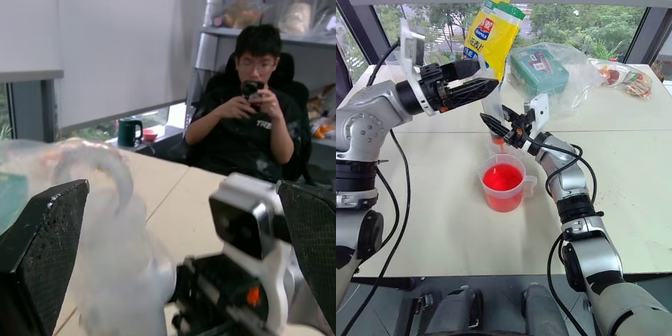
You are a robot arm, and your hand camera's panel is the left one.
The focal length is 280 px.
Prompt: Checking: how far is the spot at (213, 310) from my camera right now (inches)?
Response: The spot at (213, 310) sits about 6.7 in away.

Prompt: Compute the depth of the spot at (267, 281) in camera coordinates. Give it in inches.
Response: It's 7.3 in away.

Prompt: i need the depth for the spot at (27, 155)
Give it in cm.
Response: Somewhere near 45.9 cm.

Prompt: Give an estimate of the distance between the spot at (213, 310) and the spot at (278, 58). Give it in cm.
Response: Roughly 121.5 cm in a straight line.

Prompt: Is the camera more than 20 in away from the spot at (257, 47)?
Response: Yes.

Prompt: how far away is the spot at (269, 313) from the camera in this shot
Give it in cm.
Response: Around 18.4 cm.

